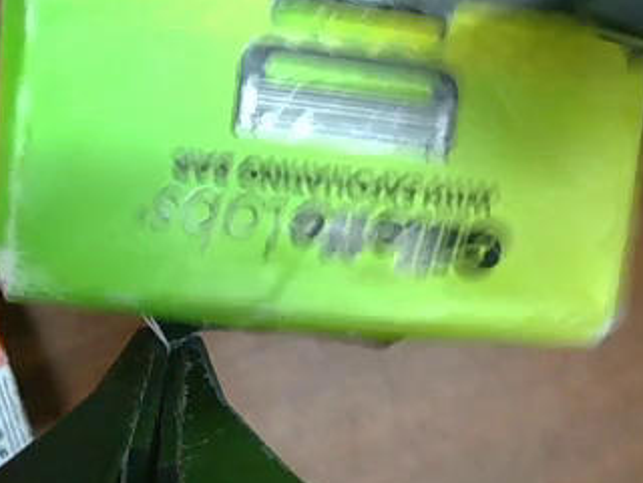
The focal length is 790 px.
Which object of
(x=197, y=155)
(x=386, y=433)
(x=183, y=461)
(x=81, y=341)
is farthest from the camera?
(x=386, y=433)

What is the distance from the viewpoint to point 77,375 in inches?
6.46

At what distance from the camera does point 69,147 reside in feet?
0.34

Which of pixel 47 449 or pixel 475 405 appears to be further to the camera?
pixel 475 405

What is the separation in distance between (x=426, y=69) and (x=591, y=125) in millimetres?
26

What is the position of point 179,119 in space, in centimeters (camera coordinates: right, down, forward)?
(-1.9, -1.7, 10.6)

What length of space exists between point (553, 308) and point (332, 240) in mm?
35

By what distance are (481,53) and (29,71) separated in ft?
0.21

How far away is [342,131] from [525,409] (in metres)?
0.11

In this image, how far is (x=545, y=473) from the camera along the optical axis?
0.20 metres

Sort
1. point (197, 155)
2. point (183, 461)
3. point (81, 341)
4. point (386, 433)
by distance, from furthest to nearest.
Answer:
point (386, 433) > point (81, 341) > point (197, 155) > point (183, 461)

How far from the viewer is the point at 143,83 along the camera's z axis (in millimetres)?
105

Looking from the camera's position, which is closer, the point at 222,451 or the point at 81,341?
the point at 222,451

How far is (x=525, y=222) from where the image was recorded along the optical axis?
118mm

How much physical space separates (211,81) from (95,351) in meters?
0.08

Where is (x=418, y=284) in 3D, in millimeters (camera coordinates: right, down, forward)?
(14, 6, 116)

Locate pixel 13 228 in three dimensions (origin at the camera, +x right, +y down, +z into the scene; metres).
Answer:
(-0.043, -0.002, 0.105)

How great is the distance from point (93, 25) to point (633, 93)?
0.08 m

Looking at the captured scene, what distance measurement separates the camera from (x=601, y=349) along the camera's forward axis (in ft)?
0.65

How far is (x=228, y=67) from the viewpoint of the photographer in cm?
10.6

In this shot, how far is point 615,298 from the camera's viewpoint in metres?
0.12

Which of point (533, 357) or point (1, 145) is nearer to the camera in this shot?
point (1, 145)

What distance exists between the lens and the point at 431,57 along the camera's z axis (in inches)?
4.36
